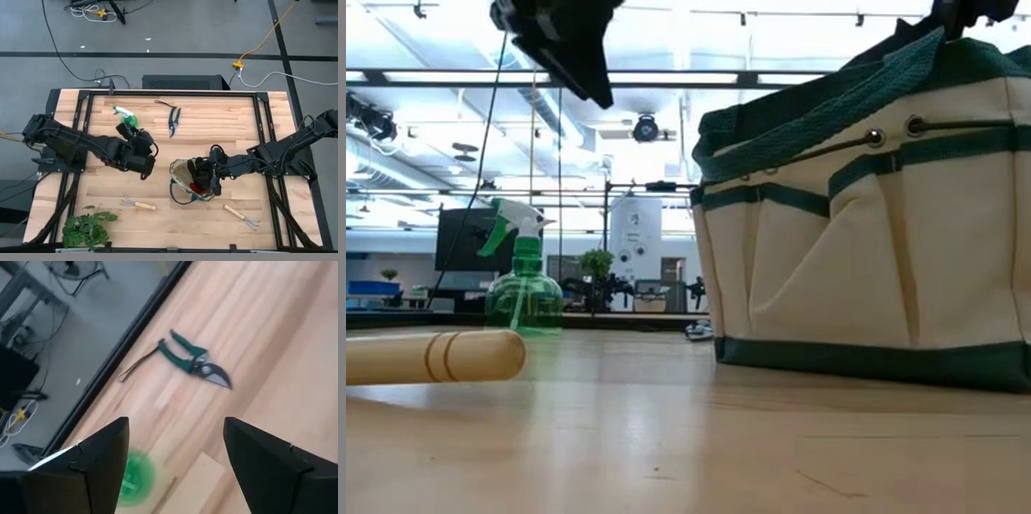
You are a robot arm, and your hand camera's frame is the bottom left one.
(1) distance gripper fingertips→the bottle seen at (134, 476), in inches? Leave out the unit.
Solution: 10.7
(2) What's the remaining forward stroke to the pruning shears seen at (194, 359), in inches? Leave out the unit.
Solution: 11.0
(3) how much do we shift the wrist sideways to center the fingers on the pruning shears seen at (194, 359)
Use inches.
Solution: right by 2.0
